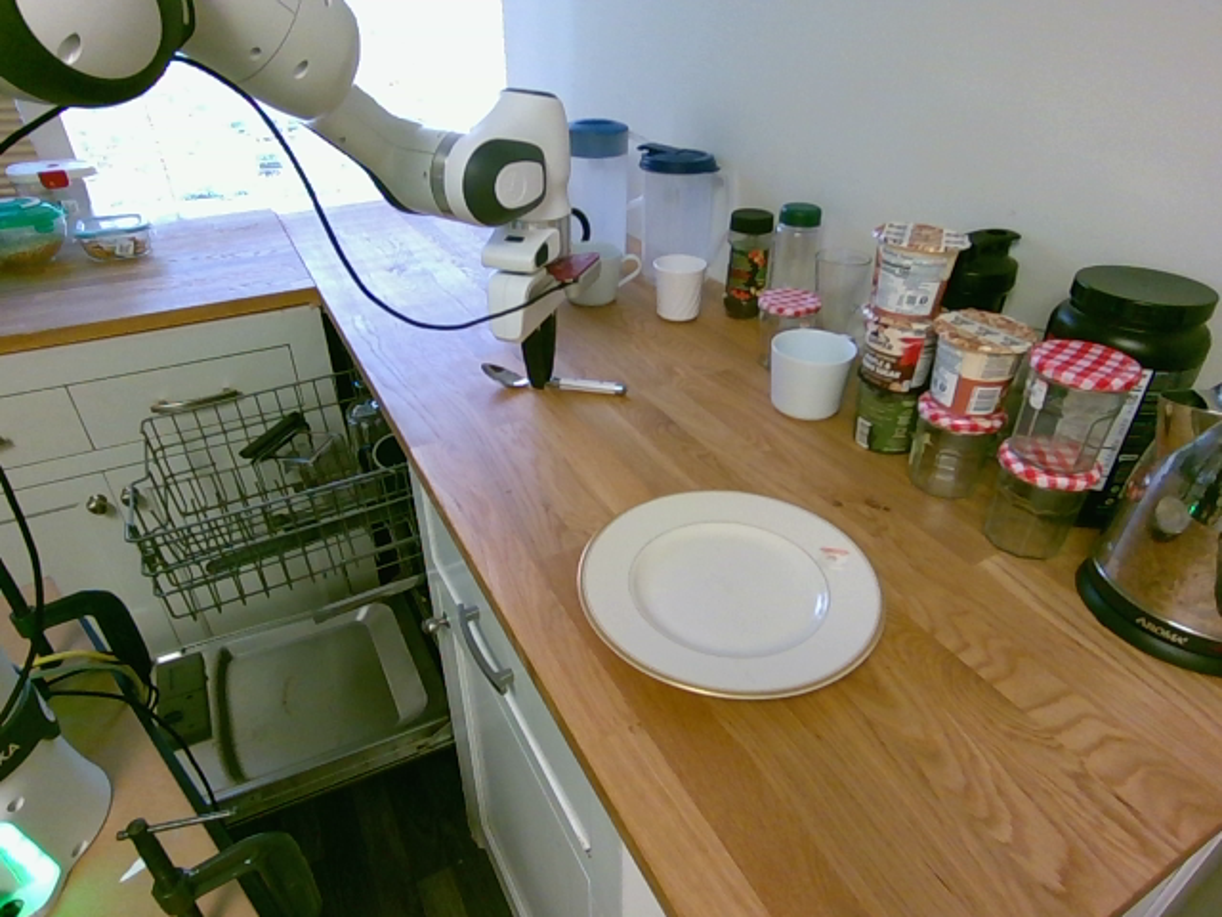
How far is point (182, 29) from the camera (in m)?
0.43
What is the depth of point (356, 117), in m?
0.70
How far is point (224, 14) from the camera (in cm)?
48.8
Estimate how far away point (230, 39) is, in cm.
50.2
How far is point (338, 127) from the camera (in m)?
0.69
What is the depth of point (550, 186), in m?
0.80
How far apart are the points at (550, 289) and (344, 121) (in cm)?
29.1
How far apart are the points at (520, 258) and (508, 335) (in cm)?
8.6
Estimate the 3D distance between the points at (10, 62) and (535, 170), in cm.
44.9
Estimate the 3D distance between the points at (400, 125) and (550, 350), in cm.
31.8
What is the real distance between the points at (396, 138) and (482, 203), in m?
0.13
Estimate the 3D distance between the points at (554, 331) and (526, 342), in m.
0.06
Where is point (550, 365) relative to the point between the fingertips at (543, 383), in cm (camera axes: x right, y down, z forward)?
1.0, -2.3, 0.0
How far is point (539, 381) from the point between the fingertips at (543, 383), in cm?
2.8
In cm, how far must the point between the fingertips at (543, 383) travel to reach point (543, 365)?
4.4
